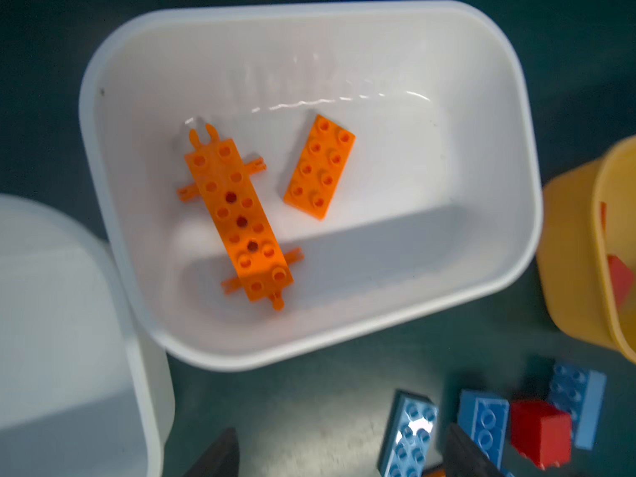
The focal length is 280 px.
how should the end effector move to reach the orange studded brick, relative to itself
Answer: Left by 0.6 inches, then up by 2.3 inches, then forward by 5.6 inches.
